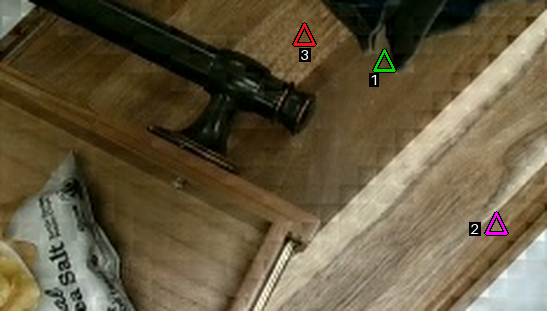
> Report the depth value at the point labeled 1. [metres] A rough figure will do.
0.45 m.
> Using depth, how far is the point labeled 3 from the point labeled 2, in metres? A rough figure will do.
0.16 m.
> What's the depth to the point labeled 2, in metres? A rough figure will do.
0.43 m.
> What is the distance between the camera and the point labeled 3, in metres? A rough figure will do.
0.45 m.
